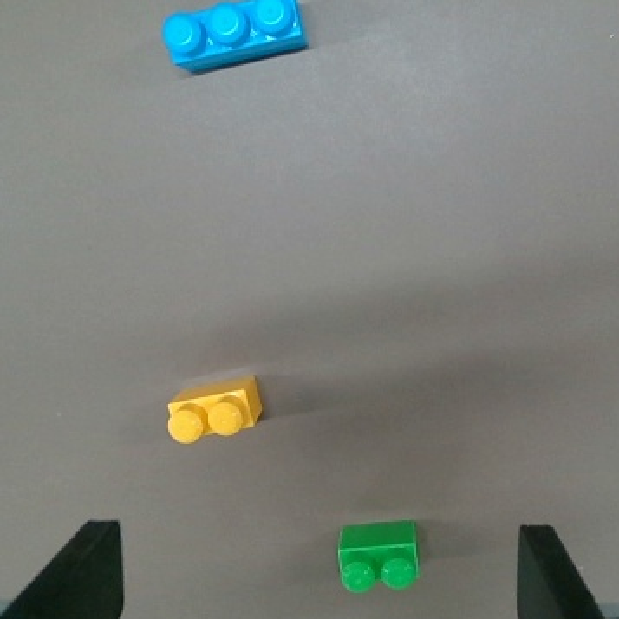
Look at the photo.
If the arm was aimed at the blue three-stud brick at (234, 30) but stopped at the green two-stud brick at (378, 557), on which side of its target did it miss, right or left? right
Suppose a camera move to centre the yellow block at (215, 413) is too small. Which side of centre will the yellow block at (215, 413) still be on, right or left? left
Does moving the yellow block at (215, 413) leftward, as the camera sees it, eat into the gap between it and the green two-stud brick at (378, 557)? no
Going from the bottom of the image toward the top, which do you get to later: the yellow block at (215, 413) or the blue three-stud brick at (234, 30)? the blue three-stud brick
